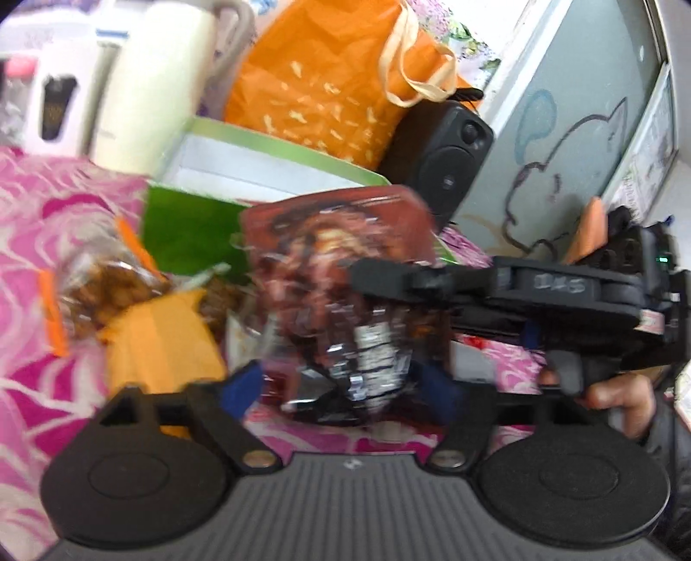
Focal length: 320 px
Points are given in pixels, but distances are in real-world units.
Distance, pixel (471, 486) to pixel (432, 330)? 0.109 meters.
Is pixel (432, 330) nearer the camera than pixel (442, 43), or is it the reverse? Pixel (432, 330).
Identify the one closer to the camera: pixel (526, 107) or pixel (471, 486). Pixel (471, 486).
What's the depth of pixel (295, 237) in this frame? 0.161 meters.
